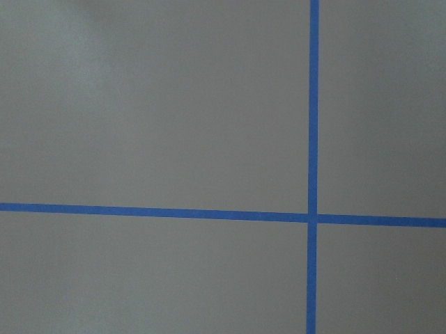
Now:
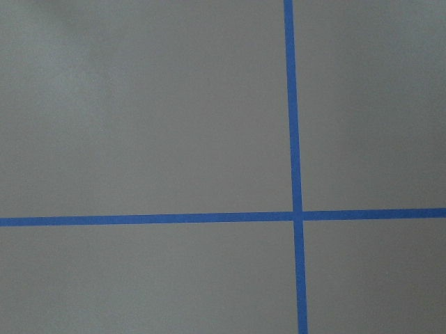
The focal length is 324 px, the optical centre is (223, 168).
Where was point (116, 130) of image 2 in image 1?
[138, 124]
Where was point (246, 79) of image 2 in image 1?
[269, 81]
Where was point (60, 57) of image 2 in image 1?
[85, 49]
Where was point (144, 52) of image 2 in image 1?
[169, 49]
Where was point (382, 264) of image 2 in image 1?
[391, 269]
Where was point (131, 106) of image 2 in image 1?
[154, 102]
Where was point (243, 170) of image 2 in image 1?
[261, 170]
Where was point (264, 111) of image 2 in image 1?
[285, 114]
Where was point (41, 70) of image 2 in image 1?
[66, 61]
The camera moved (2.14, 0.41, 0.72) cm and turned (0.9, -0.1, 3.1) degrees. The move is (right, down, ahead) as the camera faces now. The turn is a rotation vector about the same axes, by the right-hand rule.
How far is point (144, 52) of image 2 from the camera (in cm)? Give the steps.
Match in image 1: (169, 49)
Lens distortion: small
Without the rotation = (169, 49) rotated by (-0.9, 0.1, -3.1) degrees = (164, 58)
Shift in x = 164 - 144 = 20 px
Pixels from centre = 164 - 223 = -59 px
Depth = (focal length * move right - pixels from centre * move ahead) / shift = (324 * 2.14 - (-59) * 0.72) / 20 = (693.36 - (-42.48)) / 20 = 735.84 / 20 = 36.8 cm
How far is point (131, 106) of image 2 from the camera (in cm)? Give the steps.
Match in image 1: (154, 102)
Lens distortion: small
Without the rotation = (154, 102) rotated by (-0.9, 0.1, -3.1) degrees = (151, 111)
Shift in x = 151 - 131 = 20 px
Pixels from centre = 151 - 223 = -72 px
Depth = (focal length * move right - pixels from centre * move ahead) / shift = (324 * 2.14 - (-72) * 0.72) / 20 = (693.36 - (-51.84)) / 20 = 745.2 / 20 = 37.3 cm
